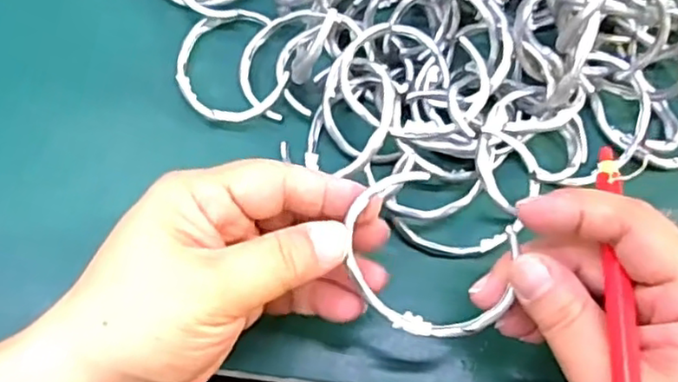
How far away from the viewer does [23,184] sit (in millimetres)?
321

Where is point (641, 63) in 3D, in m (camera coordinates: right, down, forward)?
(0.141, -0.059, 0.306)

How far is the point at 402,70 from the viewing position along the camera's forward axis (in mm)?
333

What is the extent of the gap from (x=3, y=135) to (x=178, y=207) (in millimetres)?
157

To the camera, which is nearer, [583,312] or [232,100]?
[583,312]

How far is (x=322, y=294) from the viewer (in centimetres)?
25.6

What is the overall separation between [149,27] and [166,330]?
0.196 m

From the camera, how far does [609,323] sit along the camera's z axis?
0.712 feet

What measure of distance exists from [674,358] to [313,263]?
0.122 metres

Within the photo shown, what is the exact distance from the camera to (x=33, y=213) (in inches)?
12.36

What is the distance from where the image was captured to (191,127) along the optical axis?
1.067ft

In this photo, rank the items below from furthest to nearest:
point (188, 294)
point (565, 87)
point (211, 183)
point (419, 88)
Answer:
1. point (419, 88)
2. point (565, 87)
3. point (211, 183)
4. point (188, 294)

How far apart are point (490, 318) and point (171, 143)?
175mm

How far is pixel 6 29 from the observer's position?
1.156 feet

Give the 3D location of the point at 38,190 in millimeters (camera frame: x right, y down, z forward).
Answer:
(-147, 0, 319)

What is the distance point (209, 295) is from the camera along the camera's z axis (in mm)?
213

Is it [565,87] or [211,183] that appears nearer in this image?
[211,183]

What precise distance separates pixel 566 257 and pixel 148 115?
20.8 cm

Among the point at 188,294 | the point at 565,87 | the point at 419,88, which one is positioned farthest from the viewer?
the point at 419,88

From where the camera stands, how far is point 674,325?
213mm

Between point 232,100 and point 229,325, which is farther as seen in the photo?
point 232,100

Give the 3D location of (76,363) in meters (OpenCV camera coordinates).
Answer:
(-0.083, 0.054, 0.206)

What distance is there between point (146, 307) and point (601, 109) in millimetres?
238
